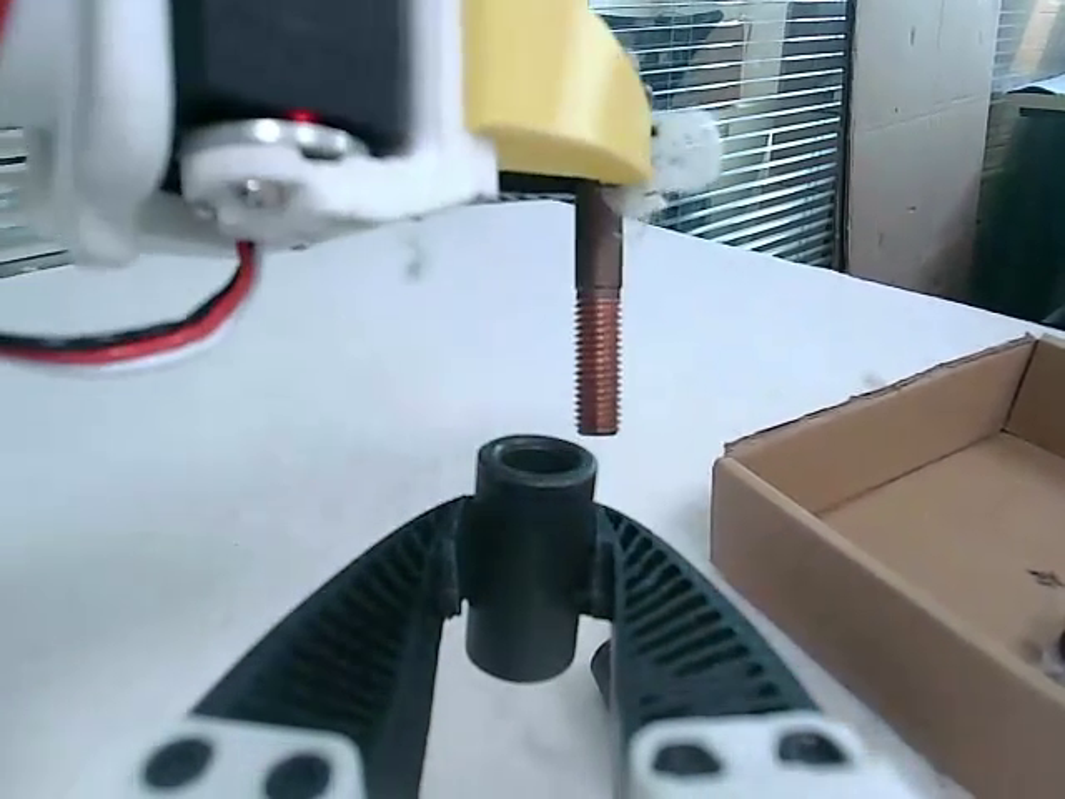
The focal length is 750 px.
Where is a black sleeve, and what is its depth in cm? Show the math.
Position in the image: (533, 560)
Edge pixels: (516, 682), (536, 434)
Size in pixels = sqrt((536 - 516)^2 + (682 - 434)^2) = 249 px
Actual size: about 4.1 cm
Distance from the camera = focal length * actual size / size in pixels = 750 * 4.1 / 249 = 12.3 cm
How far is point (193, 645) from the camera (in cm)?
20.5
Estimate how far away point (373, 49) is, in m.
0.091
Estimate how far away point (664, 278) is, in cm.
43.7
